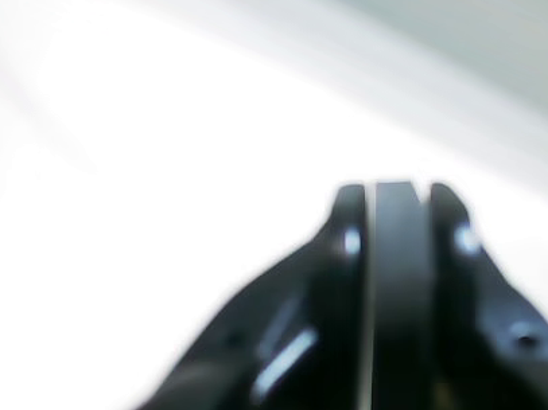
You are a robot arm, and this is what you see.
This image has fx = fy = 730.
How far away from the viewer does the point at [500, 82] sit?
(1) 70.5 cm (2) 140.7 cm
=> 1
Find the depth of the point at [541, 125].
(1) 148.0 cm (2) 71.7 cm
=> 2
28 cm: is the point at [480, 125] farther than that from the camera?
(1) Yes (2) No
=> 1
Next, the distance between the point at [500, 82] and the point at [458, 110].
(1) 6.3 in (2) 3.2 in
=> 2
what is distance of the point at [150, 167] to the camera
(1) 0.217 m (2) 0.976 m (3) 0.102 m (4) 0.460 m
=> 4
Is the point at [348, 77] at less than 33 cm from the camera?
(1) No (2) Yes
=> 1
